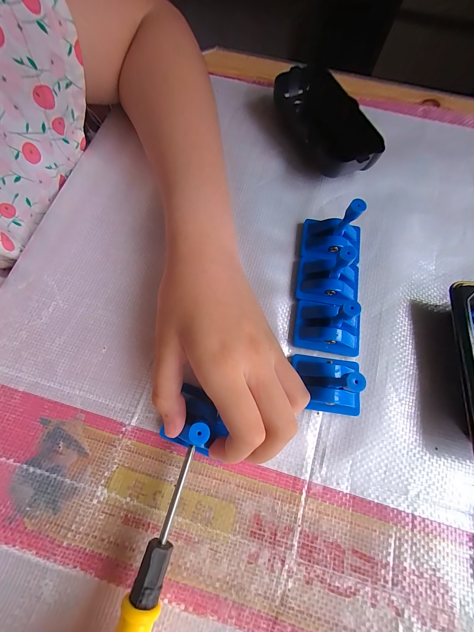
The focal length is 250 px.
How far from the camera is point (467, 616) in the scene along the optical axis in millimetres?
131

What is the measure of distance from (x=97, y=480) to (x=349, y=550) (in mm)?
148

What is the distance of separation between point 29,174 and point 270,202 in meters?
0.19

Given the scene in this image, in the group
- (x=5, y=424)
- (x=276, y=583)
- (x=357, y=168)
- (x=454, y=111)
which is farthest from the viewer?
(x=454, y=111)

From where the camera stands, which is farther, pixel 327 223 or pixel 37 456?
pixel 327 223

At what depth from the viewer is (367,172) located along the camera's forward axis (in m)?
0.21

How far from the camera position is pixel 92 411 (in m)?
0.16

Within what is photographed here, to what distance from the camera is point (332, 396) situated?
149 millimetres

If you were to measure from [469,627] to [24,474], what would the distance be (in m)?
0.26

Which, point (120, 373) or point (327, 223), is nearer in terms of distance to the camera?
point (120, 373)

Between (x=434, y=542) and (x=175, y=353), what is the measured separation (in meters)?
0.18

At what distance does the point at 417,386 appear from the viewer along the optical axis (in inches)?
6.57

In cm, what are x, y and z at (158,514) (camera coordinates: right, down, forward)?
(-4.5, 11.2, 14.2)

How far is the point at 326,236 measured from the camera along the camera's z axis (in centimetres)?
18.5

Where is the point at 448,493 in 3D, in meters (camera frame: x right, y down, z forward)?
(0.127, 0.107, 0.150)

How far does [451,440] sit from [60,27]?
0.36m

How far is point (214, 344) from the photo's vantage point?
12.4 centimetres

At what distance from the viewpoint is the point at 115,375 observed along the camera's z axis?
0.17 metres

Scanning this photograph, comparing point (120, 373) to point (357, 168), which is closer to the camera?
point (120, 373)

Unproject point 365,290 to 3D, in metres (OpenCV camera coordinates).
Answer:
(0.097, -0.019, 0.190)

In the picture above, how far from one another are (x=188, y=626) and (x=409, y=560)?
0.12m

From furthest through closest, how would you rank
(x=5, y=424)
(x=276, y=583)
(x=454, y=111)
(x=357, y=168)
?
1. (x=454, y=111)
2. (x=357, y=168)
3. (x=5, y=424)
4. (x=276, y=583)

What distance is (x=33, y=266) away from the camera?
190 millimetres
